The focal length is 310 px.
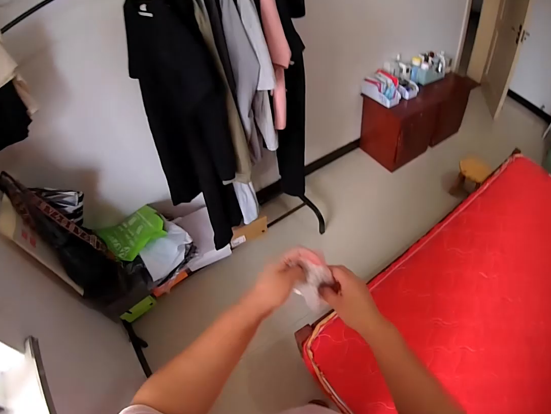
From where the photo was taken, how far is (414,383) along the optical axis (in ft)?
1.26

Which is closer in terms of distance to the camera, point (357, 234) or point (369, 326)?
point (369, 326)

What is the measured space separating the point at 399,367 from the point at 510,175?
5.184 feet

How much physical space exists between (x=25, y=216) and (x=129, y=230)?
57.4cm

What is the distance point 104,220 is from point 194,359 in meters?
1.31

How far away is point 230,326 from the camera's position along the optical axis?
0.39 meters

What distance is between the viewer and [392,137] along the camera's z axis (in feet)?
6.12

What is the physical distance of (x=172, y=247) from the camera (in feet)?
4.50

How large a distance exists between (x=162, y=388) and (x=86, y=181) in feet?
3.84

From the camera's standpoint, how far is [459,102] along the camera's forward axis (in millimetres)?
2160

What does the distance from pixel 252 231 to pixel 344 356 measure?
80.5 centimetres

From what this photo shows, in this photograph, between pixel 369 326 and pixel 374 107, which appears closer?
pixel 369 326

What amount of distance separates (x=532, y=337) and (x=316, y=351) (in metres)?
0.86

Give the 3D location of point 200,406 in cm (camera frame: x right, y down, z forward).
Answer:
(-11.1, 26.9, 35.5)

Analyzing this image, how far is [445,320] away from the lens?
987mm

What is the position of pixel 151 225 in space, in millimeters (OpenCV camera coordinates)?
(-560, 77, 1326)

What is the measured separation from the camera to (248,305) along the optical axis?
412 mm

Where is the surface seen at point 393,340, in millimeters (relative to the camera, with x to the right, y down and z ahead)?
(177, 204, 420)

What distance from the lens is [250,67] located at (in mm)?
848

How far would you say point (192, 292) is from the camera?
1.63 metres
